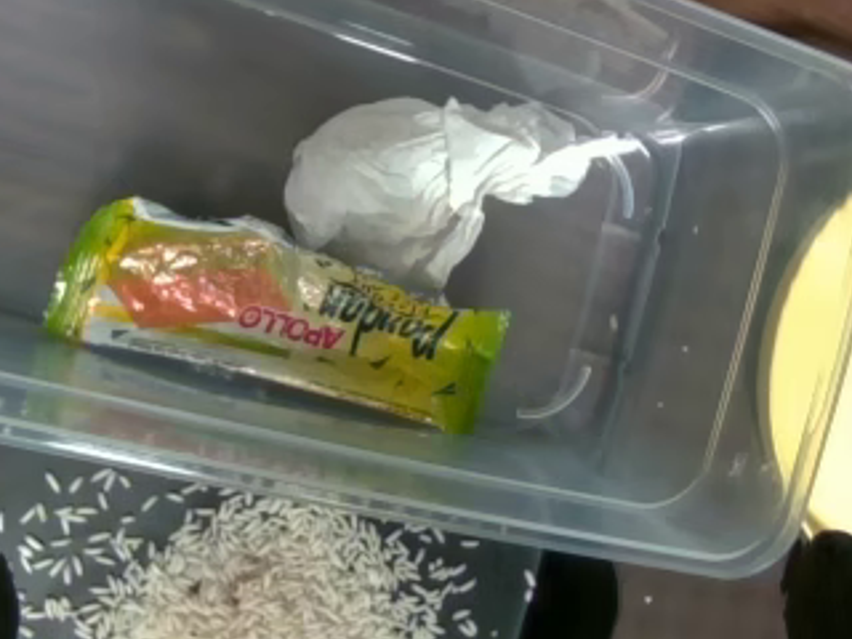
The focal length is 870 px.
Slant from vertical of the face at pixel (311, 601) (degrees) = 89
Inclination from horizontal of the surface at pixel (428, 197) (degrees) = 19
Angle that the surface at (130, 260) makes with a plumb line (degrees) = 70
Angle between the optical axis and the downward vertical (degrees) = 16
